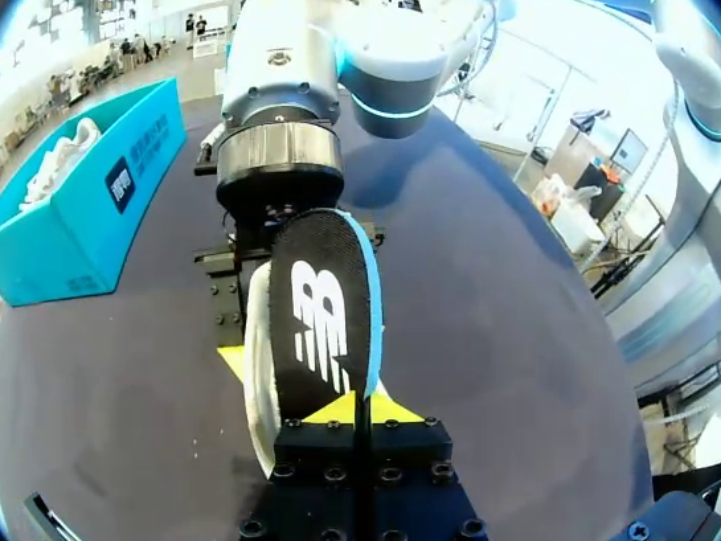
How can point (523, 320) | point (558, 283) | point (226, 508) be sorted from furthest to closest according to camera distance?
point (558, 283), point (523, 320), point (226, 508)

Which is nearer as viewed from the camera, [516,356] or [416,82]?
[416,82]

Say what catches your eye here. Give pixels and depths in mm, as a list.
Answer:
- black insole (328, 245): 121 mm

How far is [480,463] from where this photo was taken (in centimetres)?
18.2

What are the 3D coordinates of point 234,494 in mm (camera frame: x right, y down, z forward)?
(-96, 166, 144)

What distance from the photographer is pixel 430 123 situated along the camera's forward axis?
23.52 inches

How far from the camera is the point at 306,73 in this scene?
0.158 metres

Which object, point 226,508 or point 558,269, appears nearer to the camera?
point 226,508

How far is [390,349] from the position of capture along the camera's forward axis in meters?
0.241

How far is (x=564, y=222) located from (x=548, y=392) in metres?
2.068

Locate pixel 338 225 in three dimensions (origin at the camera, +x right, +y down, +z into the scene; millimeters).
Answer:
(-10, -19, 119)

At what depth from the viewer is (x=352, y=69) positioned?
8.39 inches

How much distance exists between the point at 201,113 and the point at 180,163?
0.259 meters

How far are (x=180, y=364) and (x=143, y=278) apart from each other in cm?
11.9

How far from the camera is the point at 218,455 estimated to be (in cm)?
16.1

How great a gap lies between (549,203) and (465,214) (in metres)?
2.117

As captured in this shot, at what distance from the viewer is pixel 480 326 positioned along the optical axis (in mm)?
269

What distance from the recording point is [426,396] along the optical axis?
0.218m
